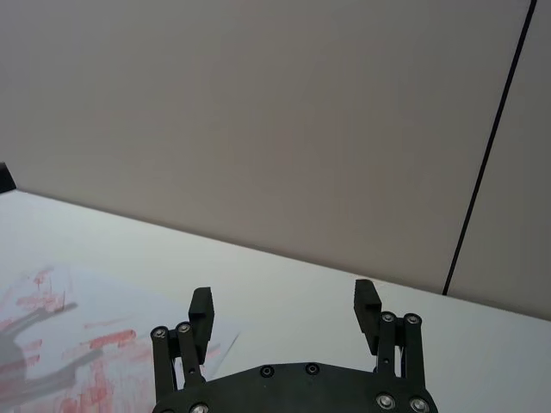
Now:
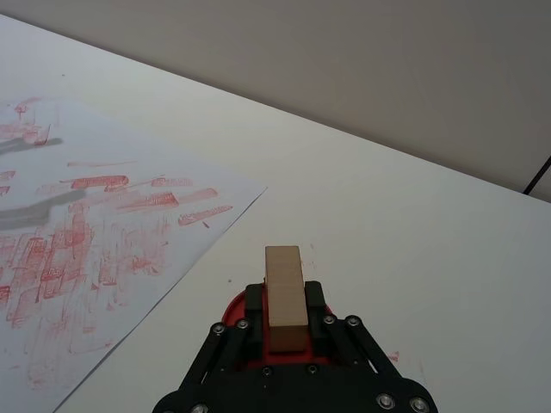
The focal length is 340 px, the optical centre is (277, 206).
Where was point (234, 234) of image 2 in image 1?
[224, 369]
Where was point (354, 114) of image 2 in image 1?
[306, 246]
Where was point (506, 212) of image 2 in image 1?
[428, 315]
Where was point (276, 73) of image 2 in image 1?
[242, 221]
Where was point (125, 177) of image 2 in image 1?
[132, 331]
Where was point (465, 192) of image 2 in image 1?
[397, 303]
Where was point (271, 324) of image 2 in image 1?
out of view
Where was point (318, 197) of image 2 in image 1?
[286, 326]
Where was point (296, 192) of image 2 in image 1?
[268, 324]
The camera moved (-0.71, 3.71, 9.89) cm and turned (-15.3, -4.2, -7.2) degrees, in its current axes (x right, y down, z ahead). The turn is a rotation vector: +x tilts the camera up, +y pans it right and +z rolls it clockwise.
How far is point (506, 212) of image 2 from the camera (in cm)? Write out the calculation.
Match in image 1: (428, 315)
Lens distortion: small
Corrected for the turn = (428, 315) rotated by (15.3, 4.2, 7.2) degrees = (440, 242)
Parallax in x = 440 − 506 = -66 px
Pixels from centre = 440 − 277 = 163 px
Depth = (focal length × move right − pixels from centre × move ahead) ÷ parallax = (340 × (-0.71) − 163 × 9.89) ÷ (-66) = (-241.4 − 1612.07) ÷ (-66) = -1853.47 ÷ (-66) = 28.1 cm
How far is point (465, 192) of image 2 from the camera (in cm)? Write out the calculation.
Match in image 1: (397, 303)
Lens distortion: small
Corrected for the turn = (397, 303) rotated by (15.3, 4.2, 7.2) degrees = (412, 227)
Parallax in x = 412 − 465 = -53 px
Pixels from centre = 412 − 277 = 135 px
Depth = (focal length × move right − pixels from centre × move ahead) ÷ parallax = (340 × (-0.71) − 135 × 9.89) ÷ (-53) = (-241.4 − 1335.15) ÷ (-53) = -1576.55 ÷ (-53) = 29.7 cm
